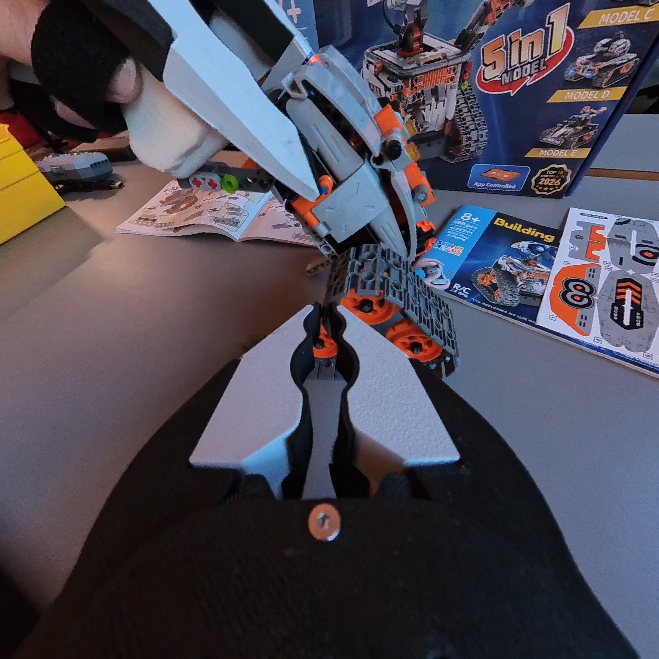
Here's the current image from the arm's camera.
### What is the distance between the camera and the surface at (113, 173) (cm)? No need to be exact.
48

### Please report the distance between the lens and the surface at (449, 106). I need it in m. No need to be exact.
0.26

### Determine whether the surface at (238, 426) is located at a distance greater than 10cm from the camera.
No

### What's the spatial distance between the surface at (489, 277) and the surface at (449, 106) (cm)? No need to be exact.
17

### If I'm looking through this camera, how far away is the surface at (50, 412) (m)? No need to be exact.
0.21

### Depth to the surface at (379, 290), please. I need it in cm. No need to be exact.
13

